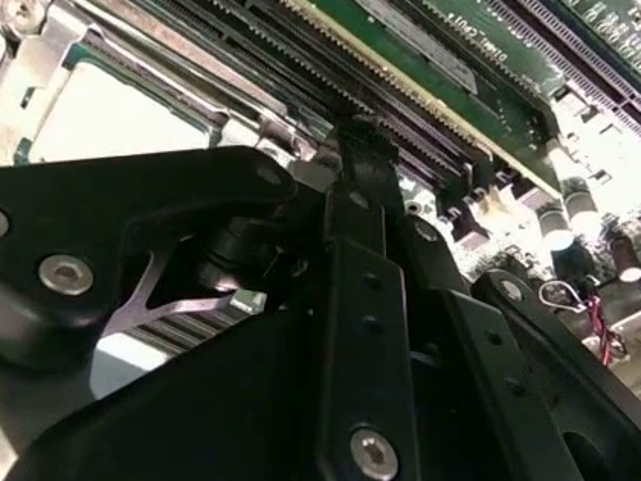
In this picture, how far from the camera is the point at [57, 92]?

14.9cm

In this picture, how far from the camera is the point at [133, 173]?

9.5cm

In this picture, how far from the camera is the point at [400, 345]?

8.4cm

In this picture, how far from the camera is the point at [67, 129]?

15.7cm

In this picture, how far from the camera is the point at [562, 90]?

14.5cm

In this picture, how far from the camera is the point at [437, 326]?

10.0cm

